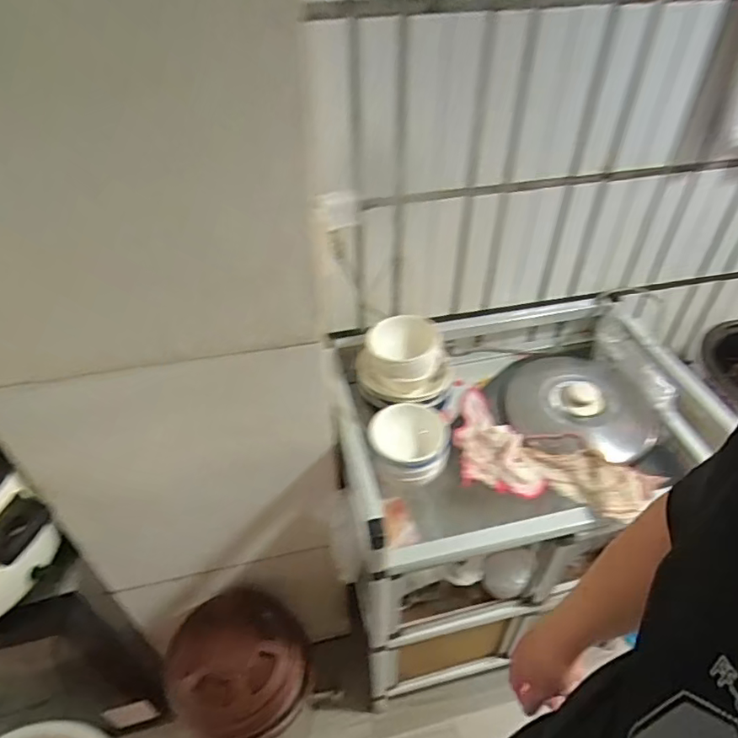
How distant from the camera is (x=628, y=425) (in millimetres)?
953

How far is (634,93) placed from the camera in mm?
846

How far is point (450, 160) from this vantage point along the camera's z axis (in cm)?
109.5

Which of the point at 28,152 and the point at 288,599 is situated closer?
the point at 28,152

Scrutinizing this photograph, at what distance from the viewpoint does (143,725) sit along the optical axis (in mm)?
1064

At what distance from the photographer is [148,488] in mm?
1340

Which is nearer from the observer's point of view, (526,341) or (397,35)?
(397,35)

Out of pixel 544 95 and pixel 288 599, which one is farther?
pixel 288 599

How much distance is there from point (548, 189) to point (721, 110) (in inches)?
11.96

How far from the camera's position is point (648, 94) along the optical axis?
85.1 cm

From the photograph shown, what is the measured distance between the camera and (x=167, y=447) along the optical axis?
1.282m

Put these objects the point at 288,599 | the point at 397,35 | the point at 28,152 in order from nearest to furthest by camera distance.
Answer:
the point at 28,152, the point at 397,35, the point at 288,599

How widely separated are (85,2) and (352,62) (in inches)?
16.30

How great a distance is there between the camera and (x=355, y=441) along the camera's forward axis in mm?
806

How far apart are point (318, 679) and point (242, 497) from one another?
0.475 meters

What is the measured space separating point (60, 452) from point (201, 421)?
331 mm

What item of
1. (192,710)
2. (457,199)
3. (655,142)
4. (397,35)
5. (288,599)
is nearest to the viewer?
(397,35)

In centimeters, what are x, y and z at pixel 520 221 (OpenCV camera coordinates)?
(26.1, -25.5, 92.4)

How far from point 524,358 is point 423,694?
0.778 metres

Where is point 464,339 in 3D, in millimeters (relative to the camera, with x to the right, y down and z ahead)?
(179, -54, 999)

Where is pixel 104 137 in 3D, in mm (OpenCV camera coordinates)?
(-248, -217, 502)

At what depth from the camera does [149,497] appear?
4.448ft

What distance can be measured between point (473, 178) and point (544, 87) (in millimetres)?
298
